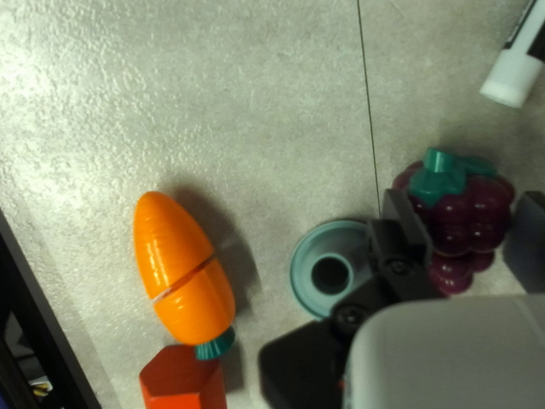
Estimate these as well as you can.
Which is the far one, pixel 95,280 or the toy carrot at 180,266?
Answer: Pixel 95,280
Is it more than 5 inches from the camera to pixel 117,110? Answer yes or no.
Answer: Yes
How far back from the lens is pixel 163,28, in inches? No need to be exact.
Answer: 6 inches
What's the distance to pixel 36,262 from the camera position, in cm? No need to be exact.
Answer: 20 centimetres
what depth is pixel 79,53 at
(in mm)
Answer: 166 millimetres
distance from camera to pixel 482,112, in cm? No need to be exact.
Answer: 18 centimetres
